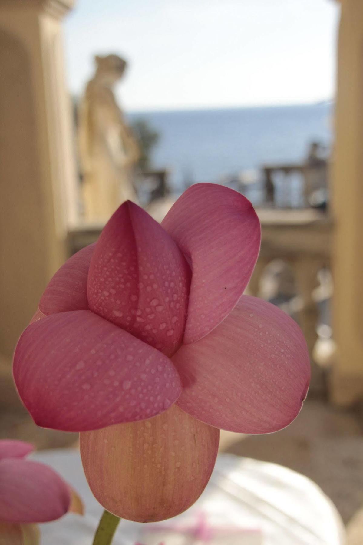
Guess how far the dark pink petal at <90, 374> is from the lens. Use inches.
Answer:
Approximately 11.7 inches
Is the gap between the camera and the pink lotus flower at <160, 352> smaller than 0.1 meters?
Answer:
No
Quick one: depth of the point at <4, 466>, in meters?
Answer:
Approximately 0.350 meters
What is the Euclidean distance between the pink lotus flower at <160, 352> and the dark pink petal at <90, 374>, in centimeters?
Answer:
Approximately 2.8 centimeters
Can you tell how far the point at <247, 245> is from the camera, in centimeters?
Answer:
Approximately 30.9 centimeters
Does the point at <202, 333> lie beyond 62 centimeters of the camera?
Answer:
No
